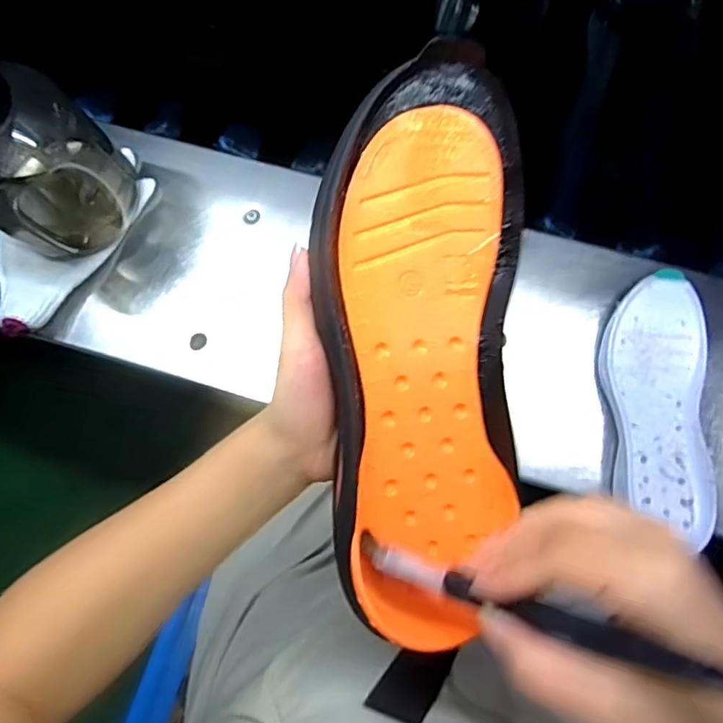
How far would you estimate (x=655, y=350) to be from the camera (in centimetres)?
50.0

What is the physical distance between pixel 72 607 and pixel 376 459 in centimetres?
15.8

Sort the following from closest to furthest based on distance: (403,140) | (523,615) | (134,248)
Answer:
(523,615), (403,140), (134,248)

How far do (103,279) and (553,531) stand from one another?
0.516 metres

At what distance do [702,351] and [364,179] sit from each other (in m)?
0.369

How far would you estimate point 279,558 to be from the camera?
0.495m

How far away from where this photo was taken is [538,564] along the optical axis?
0.738 feet

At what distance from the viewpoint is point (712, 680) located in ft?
0.592

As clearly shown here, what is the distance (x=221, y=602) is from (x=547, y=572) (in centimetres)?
35.3

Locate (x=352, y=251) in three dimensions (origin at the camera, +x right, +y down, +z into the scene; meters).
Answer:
(-0.004, -0.058, 0.294)

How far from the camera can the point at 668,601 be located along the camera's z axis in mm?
194

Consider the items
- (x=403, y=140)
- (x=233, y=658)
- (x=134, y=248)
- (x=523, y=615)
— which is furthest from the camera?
(x=134, y=248)

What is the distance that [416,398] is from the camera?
0.309 m

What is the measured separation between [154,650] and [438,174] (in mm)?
543

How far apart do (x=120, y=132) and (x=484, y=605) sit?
1.952 ft

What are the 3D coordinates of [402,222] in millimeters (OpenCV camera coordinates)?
(23, -76, 300)

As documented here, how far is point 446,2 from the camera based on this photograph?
2.185 feet

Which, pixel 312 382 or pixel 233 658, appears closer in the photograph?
pixel 312 382

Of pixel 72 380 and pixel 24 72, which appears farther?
pixel 72 380

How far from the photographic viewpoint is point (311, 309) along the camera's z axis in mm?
296

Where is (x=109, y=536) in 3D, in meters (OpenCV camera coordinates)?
(-0.128, 0.087, 0.326)

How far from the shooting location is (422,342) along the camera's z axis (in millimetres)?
309

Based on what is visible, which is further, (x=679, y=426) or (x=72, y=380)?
(x=72, y=380)
